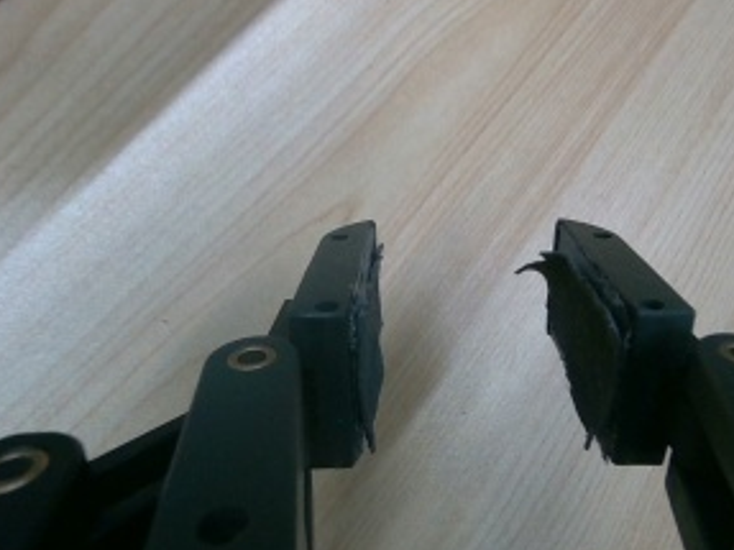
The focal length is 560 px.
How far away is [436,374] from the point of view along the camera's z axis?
13.5cm

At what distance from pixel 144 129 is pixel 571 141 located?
113mm

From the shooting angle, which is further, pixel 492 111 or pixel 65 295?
pixel 492 111

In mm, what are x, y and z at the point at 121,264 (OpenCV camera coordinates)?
(-55, -2, 131)

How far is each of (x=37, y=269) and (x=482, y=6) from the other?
135 mm

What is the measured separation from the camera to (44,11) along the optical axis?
142mm

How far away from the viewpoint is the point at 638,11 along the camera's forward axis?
16.8 cm

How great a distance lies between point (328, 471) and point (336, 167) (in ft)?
0.242

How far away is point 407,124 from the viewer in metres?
0.148

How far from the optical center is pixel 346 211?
14.1 centimetres

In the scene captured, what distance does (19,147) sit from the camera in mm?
134

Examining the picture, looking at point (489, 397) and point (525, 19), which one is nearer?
point (489, 397)

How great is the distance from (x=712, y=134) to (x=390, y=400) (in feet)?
0.424

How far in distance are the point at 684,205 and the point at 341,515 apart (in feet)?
0.418

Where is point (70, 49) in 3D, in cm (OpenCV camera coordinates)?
(-7.0, -5.4, 14.1)

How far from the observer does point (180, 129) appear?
14.0 cm

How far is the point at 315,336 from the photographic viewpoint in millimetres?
77

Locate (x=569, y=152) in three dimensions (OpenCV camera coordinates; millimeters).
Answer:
(58, -35, 153)

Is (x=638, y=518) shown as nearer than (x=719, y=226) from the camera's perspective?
Yes

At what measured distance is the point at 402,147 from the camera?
0.482 feet

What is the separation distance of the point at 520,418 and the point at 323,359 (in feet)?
0.252
